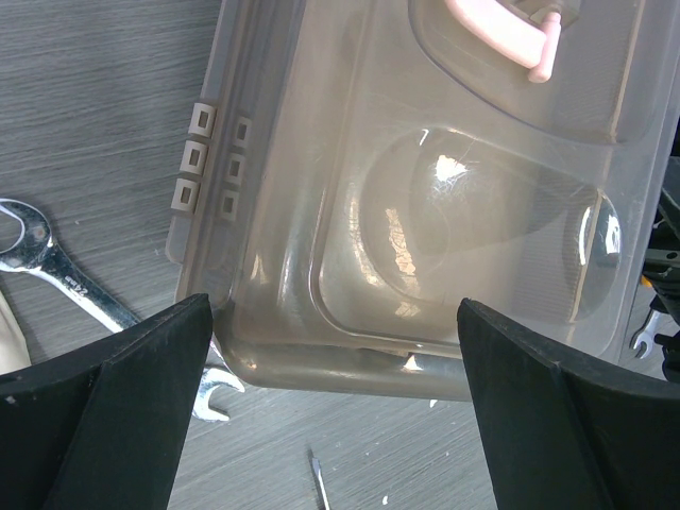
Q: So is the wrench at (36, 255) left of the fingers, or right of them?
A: left
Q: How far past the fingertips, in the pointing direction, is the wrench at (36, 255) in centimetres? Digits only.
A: 9.5
